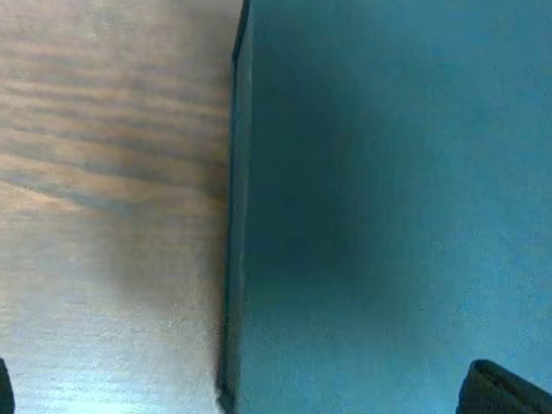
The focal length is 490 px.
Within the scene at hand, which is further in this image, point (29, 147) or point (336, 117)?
point (29, 147)

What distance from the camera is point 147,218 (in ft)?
0.798

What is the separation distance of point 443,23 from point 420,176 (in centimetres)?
6.6

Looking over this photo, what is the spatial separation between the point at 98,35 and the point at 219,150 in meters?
0.092

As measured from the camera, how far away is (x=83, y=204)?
0.780 ft

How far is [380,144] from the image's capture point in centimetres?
18.4

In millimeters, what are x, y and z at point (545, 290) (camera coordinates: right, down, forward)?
(98, 31, 186)

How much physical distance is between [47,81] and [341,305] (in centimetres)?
19.0

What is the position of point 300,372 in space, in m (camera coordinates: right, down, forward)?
(0.008, 0.055, 0.162)

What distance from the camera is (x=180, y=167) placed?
0.252m

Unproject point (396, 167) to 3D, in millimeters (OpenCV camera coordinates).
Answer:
(44, -15, 184)

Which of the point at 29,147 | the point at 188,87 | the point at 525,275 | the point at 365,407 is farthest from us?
the point at 188,87

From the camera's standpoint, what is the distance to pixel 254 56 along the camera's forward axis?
0.181 metres

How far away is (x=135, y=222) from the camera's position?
241mm

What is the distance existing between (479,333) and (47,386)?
0.187 meters

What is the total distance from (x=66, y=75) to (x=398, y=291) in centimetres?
19.7

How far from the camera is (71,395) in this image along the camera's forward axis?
219 mm

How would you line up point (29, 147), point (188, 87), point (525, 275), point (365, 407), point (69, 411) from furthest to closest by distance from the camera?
1. point (188, 87)
2. point (29, 147)
3. point (69, 411)
4. point (525, 275)
5. point (365, 407)

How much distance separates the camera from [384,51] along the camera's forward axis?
193mm

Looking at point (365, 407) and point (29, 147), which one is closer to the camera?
point (365, 407)

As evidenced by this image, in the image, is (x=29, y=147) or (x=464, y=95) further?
(x=29, y=147)

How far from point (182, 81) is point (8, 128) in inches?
3.67

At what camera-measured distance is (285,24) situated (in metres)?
0.187
